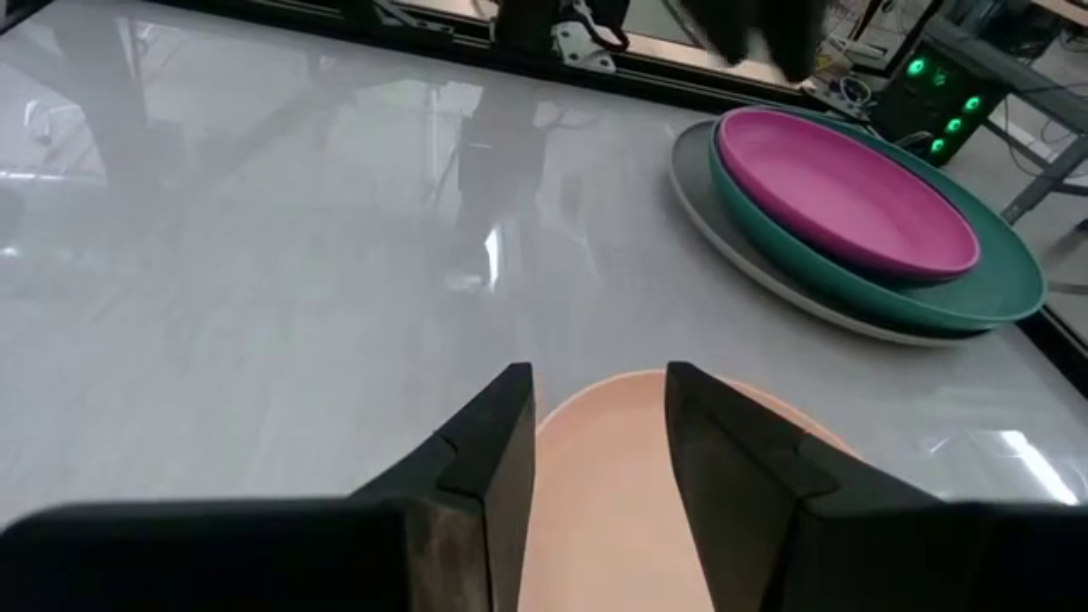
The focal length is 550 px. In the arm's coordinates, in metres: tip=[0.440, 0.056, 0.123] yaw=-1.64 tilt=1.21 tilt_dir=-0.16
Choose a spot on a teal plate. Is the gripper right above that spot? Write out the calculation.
Teal plate: pixel (978, 279)
Where the gripper would land: below the picture
Gap right in the picture ≈ 0.320 m
Gap up in the picture ≈ 0.227 m
Picture right, in the arm's axes = (cos(yaw), sin(yaw)) = (cos(-1.64), sin(-1.64)) = (-0.069, -0.998)
Picture up, in the arm's axes = (-sin(yaw), cos(yaw)) = (0.998, -0.069)
Move = gap right · picture right + gap up · picture up = 0.320 · (-0.069, -0.998) + 0.227 · (0.998, -0.069) = (0.204, -0.335) m
Target = tip + move = (0.440, 0.056) + (0.204, -0.335) = (0.644, -0.279) m
Length of the move = √(0.204² + (-0.335)²) = 0.392 m
Lined up (within 0.02 m)? 0.392 ≥ 0.02, so no
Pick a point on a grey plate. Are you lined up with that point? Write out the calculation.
Grey plate: pixel (708, 191)
Where the gripper would land: below the picture
Gap right in the picture ≈ 0.134 m
Gap up in the picture ≈ 0.286 m
Picture right, in the arm's axes = (cos(yaw), sin(yaw)) = (cos(-1.64), sin(-1.64)) = (-0.069, -0.998)
Picture up, in the arm's axes = (-sin(yaw), cos(yaw)) = (0.998, -0.069)
Move = gap right · picture right + gap up · picture up = 0.134 · (-0.069, -0.998) + 0.286 · (0.998, -0.069) = (0.276, -0.153) m
Target = tip + move = (0.440, 0.056) + (0.276, -0.153) = (0.716, -0.097) m
Length of the move = √(0.276² + (-0.153)²) = 0.316 m
Lined up (within 0.02 m)? 0.316 ≥ 0.02, so no
